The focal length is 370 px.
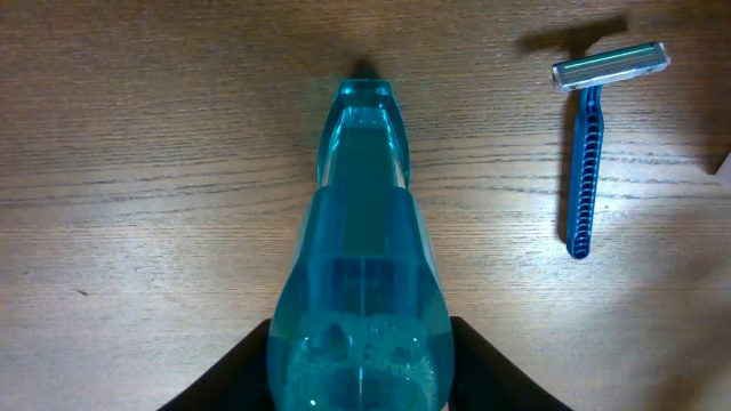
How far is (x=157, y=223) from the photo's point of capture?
210 millimetres

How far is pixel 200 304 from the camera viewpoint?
244 millimetres

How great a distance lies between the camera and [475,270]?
0.23 m

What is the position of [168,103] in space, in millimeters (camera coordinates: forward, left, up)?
(174, 94, 49)

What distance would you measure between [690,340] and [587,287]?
0.10 metres

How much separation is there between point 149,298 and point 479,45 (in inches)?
9.67

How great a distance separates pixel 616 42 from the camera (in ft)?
0.52

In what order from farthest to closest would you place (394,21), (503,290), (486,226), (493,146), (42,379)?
(42,379), (503,290), (486,226), (493,146), (394,21)

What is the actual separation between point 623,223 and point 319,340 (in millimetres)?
213

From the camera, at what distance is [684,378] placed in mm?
286

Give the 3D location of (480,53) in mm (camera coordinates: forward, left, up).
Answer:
(163, -50, 68)

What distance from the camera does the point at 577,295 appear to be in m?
0.24

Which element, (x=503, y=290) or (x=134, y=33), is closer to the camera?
(x=134, y=33)

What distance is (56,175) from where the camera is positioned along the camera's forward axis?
7.63 inches

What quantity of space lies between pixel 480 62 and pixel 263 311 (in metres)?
0.20

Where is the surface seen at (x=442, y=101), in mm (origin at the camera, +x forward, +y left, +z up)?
(173, -35, 49)

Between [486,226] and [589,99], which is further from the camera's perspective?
[486,226]

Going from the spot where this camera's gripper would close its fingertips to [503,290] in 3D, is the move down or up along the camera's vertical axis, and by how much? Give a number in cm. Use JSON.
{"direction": "down", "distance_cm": 2.0}

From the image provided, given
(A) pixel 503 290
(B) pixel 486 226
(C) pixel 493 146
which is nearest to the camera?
(C) pixel 493 146

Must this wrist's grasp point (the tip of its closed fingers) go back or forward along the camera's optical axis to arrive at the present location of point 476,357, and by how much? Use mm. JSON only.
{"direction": "back", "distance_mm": 25}

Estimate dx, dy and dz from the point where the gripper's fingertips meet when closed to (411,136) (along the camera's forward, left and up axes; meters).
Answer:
(0.087, -0.023, 0.068)

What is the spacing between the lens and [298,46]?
0.16m

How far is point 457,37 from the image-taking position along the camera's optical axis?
16.0 cm

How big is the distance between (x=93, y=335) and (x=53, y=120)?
0.16 m

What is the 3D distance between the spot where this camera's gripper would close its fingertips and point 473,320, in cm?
17.8

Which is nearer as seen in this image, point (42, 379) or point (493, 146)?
point (493, 146)

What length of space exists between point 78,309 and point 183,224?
114 mm
